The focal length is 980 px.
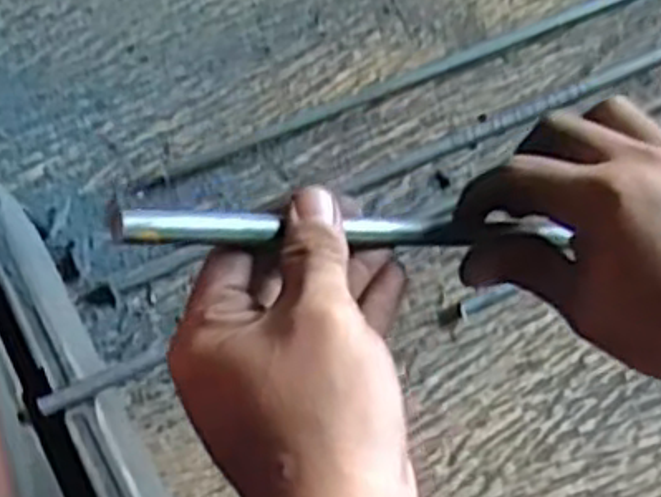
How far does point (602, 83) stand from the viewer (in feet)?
2.60

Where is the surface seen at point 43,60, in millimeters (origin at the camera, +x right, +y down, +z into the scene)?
(-246, -161, 839)

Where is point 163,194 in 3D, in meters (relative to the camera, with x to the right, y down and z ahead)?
(-0.131, -0.042, 0.770)

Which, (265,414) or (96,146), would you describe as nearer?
(265,414)

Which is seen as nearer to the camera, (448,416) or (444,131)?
(448,416)

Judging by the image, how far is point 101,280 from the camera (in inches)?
28.87

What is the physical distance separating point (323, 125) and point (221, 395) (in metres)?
0.50

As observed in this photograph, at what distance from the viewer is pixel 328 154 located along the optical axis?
77.9 cm

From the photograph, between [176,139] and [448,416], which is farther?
[176,139]

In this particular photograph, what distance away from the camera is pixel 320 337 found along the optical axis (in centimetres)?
31.1

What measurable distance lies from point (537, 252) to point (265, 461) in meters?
0.15

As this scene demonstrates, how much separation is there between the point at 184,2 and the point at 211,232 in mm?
576

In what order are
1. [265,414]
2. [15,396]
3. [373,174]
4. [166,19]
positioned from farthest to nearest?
[166,19] > [373,174] > [15,396] > [265,414]

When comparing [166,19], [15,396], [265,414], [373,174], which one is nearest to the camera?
[265,414]

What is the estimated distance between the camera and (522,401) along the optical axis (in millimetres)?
681

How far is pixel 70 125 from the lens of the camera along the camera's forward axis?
0.80 m

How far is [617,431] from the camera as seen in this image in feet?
2.20

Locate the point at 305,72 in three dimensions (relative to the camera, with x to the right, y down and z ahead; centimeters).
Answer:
(-2.1, -14.8, 82.0)

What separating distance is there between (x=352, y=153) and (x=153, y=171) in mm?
158

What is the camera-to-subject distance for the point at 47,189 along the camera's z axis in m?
0.78

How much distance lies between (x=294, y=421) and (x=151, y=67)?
58.2cm

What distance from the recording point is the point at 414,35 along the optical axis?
32.67 inches

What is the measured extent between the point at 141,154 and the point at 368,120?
0.605 ft
